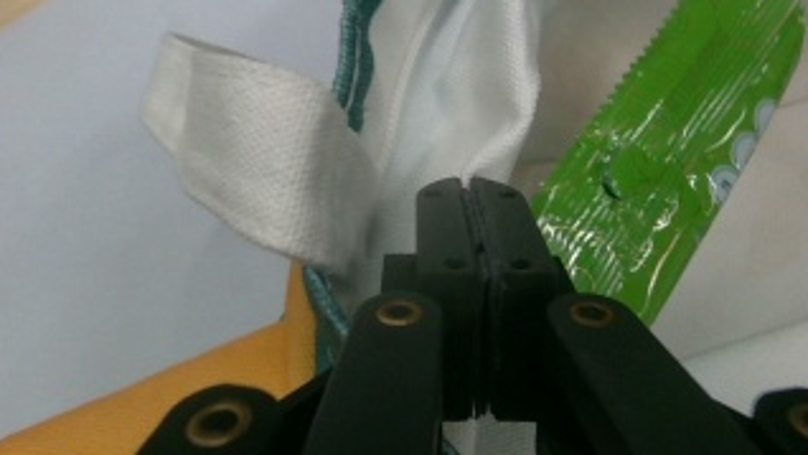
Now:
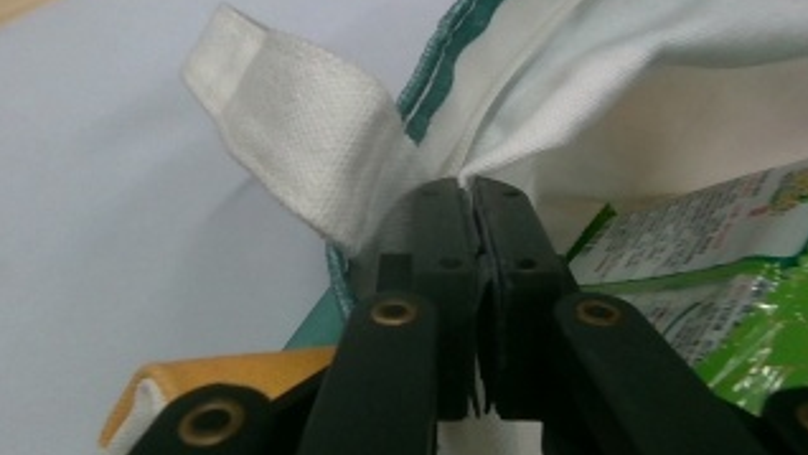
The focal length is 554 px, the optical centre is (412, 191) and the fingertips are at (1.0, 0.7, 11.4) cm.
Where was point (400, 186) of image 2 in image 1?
[354, 184]
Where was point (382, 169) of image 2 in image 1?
[337, 172]
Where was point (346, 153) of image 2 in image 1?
[303, 168]
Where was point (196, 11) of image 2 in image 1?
[154, 18]
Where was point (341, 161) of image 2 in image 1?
[300, 178]
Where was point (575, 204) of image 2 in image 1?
[532, 168]
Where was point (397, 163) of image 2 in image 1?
[347, 161]
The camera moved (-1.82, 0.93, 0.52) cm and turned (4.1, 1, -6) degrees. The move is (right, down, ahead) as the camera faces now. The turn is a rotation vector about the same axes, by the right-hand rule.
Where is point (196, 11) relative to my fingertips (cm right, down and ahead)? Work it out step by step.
Match in image 1: (154, 18)
Lens distortion: small
Corrected for the turn = (154, 18) rotated by (-4.1, -1, 6) degrees = (165, 33)
Parallax in x = 165 - 196 = -31 px
Pixels from centre = 165 - 412 = -247 px
Depth = (focal length · move right - pixels from centre · move ahead) / parallax = (554 · (-1.82) - (-247) · 0.52) / (-31) = (-1008.28 - (-128.44)) / (-31) = -879.84 / (-31) = 28.4 cm
Right of the camera = (x - centre x) · depth / focal length = (196 - 412) · 28.4 / 554 = -11.1 cm
Down from the camera = (y - centre y) · depth / focal length = (11 - 191) · 28.4 / 554 = -9.2 cm
From the fingertips = (right, down, depth) - fingertips = (-11.1, -9.2, 28.4) - (1.0, 0.7, 11.4) = (-12.1, -9.9, 17.0) cm
Between the fingers? no
